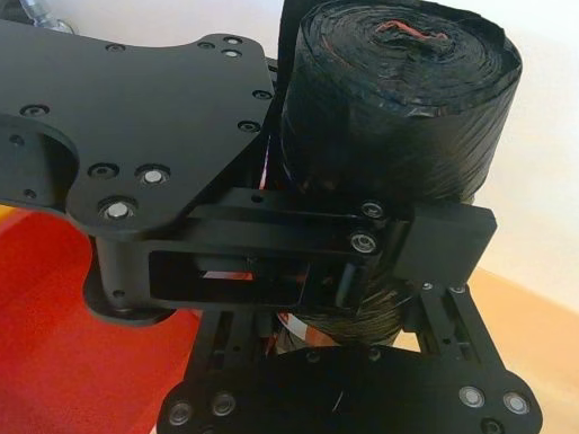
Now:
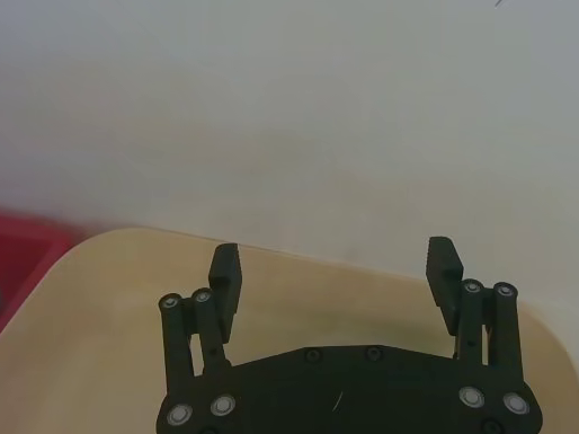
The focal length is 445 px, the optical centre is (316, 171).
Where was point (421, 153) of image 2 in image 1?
out of view
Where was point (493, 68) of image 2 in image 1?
out of view
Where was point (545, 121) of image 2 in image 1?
out of view
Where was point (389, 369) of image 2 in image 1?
on the gripper
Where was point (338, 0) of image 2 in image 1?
out of view
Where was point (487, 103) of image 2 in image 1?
out of view
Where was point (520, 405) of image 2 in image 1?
on the gripper
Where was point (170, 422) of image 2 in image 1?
on the gripper
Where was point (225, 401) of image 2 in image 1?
on the gripper
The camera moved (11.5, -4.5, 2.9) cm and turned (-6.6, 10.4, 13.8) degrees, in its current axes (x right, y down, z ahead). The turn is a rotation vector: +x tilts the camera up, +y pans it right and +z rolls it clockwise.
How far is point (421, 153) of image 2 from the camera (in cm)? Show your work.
Same point in image 1: out of view, so can't triangulate
Depth by eye ≈ 23.1 cm
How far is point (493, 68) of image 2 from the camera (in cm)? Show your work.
Same point in image 1: out of view, so can't triangulate
Depth by eye ≈ 19.1 cm
